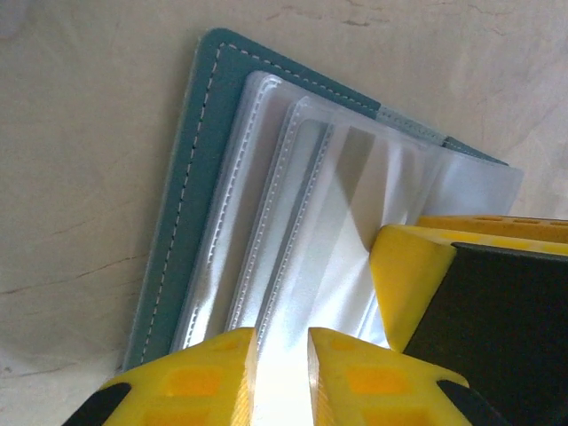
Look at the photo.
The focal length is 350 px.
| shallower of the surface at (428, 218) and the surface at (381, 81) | surface at (381, 81) |
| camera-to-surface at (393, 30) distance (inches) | 3.9 |
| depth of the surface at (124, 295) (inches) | 3.3 |
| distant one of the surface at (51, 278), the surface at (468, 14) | surface at (468, 14) |
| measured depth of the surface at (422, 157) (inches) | 5.0 |
